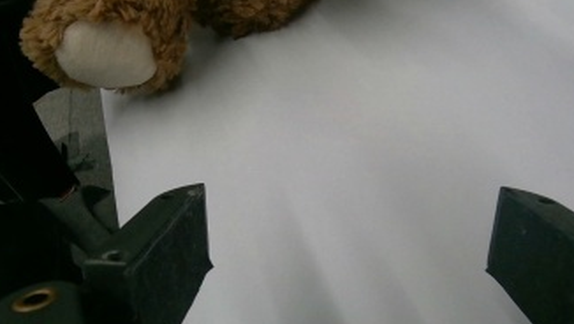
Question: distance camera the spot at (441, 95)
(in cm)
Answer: about 19.0 cm

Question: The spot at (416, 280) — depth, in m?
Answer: about 0.136 m

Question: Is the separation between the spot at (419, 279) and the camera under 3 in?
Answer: no

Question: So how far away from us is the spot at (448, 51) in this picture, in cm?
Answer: about 21.0 cm

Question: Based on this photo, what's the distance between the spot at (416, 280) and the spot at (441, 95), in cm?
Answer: about 9.9 cm

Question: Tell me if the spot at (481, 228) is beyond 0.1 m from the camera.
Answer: yes

